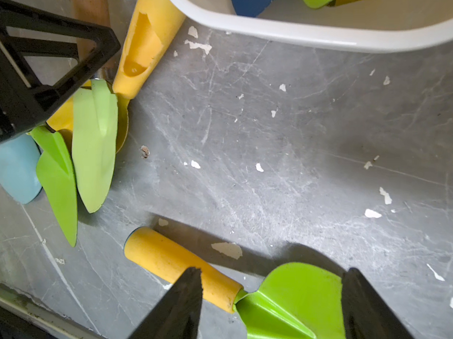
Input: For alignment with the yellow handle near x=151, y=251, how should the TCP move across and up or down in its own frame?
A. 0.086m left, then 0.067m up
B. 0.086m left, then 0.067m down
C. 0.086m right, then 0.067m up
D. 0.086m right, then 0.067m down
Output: B
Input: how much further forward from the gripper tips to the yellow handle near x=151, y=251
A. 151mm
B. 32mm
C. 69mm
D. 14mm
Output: C
